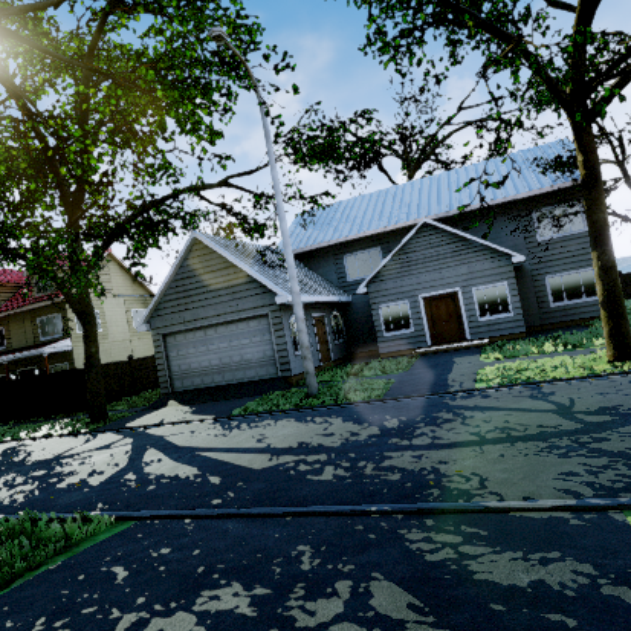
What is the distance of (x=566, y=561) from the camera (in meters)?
3.66

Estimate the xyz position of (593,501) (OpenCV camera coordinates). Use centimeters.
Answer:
(254, 171, 464)

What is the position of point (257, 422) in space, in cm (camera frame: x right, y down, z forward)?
(-148, 268, 1225)

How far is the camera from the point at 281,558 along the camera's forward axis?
4.40 meters

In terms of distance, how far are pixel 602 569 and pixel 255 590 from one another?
251 cm

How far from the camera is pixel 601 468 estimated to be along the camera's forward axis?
552 centimetres

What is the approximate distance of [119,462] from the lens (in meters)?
10.1

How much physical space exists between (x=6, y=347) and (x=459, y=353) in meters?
27.7

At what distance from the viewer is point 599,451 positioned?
19.9ft

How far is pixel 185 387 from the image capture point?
19881 millimetres

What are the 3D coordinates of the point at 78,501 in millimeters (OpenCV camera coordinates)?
(-3785, 2963, 7649)

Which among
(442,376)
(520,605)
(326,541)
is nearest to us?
(520,605)

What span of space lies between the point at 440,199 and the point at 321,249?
6522 millimetres

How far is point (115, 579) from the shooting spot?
14.6ft

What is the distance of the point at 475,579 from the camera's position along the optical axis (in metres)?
3.56

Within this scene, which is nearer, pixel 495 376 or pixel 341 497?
pixel 341 497

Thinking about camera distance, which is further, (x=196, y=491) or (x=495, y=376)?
(x=495, y=376)

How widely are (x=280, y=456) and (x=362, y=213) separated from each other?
2054 centimetres

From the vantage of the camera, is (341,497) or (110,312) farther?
(110,312)

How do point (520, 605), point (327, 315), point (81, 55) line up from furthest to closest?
point (327, 315), point (81, 55), point (520, 605)

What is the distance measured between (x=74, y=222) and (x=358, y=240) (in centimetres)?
1372

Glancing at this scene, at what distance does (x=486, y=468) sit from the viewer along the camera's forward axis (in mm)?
6112

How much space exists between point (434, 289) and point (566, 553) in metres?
17.9
